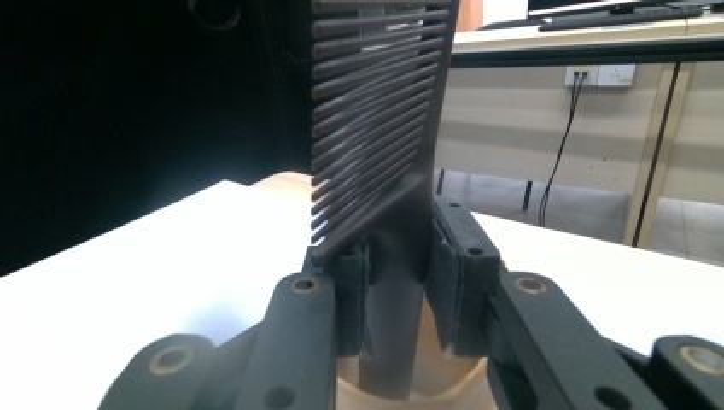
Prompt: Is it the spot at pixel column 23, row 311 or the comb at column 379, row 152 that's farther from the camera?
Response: spot at pixel column 23, row 311

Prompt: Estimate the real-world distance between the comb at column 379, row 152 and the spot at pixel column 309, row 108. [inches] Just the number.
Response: 52.6

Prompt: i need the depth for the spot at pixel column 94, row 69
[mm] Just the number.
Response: 1048

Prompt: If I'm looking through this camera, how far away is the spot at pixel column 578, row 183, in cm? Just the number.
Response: 125.2

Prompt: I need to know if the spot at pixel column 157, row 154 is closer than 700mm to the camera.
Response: no

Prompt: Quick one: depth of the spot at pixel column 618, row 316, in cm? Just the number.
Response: 22.3

